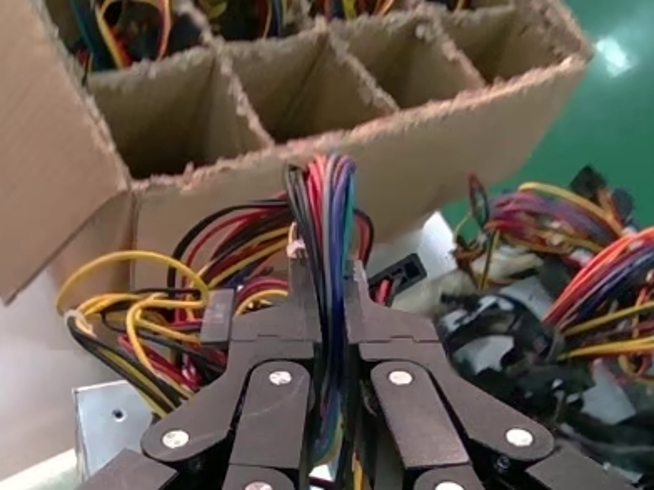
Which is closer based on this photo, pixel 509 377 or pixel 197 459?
pixel 197 459

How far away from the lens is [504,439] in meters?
0.101

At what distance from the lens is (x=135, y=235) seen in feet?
1.299

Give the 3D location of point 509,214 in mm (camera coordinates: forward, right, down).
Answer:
(487, 119, -20)

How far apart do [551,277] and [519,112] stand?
127 mm

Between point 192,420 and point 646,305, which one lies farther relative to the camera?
point 646,305

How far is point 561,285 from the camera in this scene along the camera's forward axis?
19.56 inches

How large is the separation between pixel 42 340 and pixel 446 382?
0.533 m

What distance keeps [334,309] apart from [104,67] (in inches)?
13.19

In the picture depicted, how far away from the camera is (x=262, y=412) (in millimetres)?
105

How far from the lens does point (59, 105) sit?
0.389m

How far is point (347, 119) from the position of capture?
517mm

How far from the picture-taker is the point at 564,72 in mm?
550

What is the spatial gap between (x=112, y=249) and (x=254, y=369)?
1.051ft

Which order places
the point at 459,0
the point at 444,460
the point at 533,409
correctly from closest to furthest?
the point at 444,460, the point at 533,409, the point at 459,0

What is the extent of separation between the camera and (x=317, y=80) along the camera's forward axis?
1.731 ft

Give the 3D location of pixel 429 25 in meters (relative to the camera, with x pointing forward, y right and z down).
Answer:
(0.552, 0.075, -0.162)

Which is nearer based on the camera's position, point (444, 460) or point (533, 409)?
point (444, 460)

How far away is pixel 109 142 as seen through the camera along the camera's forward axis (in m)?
0.380

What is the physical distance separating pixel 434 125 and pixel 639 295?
0.538 feet

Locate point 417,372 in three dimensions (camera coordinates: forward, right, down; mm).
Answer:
(117, 14, 21)

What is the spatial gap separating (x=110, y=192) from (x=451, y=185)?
0.294 m

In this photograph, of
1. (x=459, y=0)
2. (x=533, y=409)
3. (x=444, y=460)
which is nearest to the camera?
(x=444, y=460)
